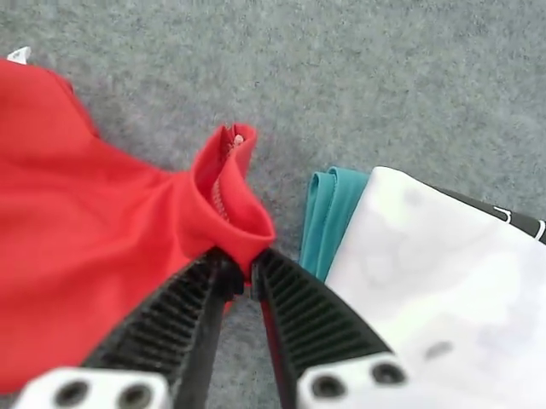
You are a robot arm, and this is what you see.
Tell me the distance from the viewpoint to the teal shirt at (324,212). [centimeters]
Around 22.9 cm.
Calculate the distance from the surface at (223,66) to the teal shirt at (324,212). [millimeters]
Around 108 mm.
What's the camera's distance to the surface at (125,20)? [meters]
Around 0.226 m.
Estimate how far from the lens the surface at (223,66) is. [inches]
Around 9.3 in.
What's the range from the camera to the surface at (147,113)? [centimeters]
Around 22.0 cm.
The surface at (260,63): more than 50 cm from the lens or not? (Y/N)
N.
